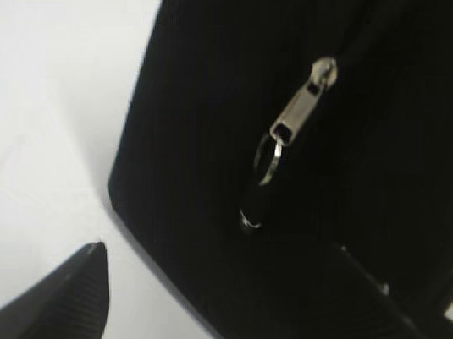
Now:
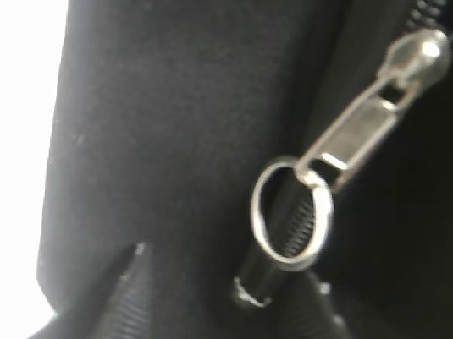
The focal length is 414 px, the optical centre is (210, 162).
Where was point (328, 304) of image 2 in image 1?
on the gripper
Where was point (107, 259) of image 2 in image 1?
[141, 188]
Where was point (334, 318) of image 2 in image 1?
on the gripper
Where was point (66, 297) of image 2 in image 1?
[112, 207]
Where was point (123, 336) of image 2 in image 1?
on the gripper
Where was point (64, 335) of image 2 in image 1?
on the gripper
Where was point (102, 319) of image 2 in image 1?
on the gripper
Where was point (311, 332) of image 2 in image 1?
on the gripper
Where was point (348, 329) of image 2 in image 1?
on the gripper
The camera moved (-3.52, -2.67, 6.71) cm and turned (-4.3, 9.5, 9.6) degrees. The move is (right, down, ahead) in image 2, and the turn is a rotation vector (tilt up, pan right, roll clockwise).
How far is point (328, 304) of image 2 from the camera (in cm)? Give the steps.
Same point in image 1: it moves with the camera, so can't triangulate
Depth ≈ 8.5 cm
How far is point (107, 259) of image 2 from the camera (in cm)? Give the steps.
Same point in image 1: (141, 188)
Lens distortion: small
Without the rotation = (141, 188) rotated by (4.3, -9.5, -9.6) degrees = (71, 175)
Parallax in y = 175 − 259 = -84 px
Pixels from centre = 175 − 162 = 13 px
Depth = (focal length × move down − pixels from centre × move ahead) / parallax = (414 × (-2.67) − 13 × 6.71) / (-84) = (-1105.38 − 87.23) / (-84) = -1192.61 / (-84) = 14.2 cm
